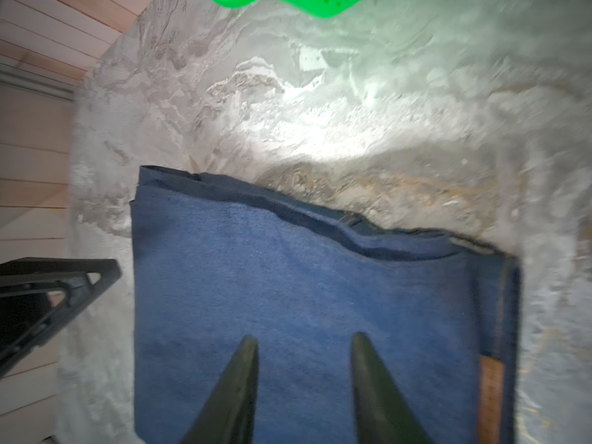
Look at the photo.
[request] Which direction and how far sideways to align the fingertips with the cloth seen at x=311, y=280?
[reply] 0.008 m to the right
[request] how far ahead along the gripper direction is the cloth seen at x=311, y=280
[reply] About 0.083 m
